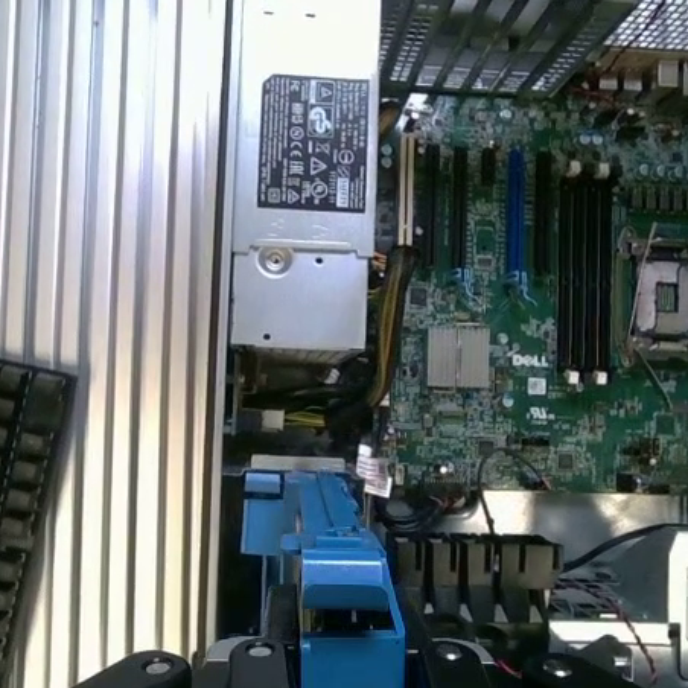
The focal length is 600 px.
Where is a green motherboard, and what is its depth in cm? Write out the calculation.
Pixel: (679, 422)
Edge pixels: (578, 99), (578, 490)
Apparent span = 490 - 99 = 391 px
True span ≈ 28.3 cm
Distance from the camera = focal length * true span / apparent span = 600 * 28.3 / 391 = 43.4 cm
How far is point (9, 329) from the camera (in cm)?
43.5
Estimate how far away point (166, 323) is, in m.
0.443
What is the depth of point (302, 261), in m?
0.276
